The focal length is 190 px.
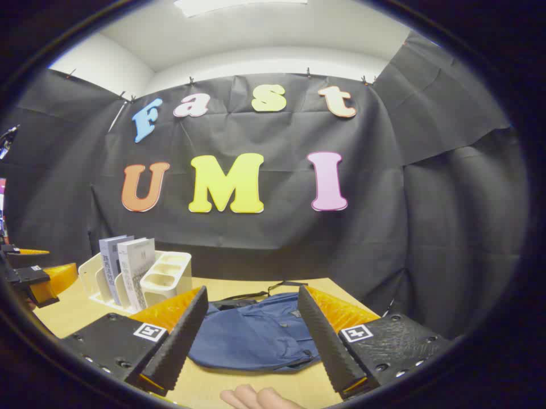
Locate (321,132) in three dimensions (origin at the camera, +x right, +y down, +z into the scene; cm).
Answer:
(25.1, -42.0, 87.3)

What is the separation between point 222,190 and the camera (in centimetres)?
83.9

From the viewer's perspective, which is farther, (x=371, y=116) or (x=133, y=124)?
(x=133, y=124)

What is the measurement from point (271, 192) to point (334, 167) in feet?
1.034

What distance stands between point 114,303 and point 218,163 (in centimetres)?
80.5

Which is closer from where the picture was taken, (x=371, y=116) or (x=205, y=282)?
(x=205, y=282)

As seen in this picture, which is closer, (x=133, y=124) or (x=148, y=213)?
(x=148, y=213)

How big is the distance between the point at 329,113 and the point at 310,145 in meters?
0.264

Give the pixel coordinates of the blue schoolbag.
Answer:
[255,335]

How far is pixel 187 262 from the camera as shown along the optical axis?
487mm

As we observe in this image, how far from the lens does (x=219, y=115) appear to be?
92.8 cm

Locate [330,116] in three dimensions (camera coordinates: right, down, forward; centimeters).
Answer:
(32.1, -54.2, 87.8)

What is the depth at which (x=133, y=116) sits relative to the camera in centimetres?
95.5

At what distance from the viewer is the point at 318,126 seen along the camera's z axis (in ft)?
2.872

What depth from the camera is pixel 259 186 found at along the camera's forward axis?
0.837 metres

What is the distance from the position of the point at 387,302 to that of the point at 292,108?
1.266m

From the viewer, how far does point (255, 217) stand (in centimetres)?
80.9

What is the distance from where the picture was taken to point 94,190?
80.2cm
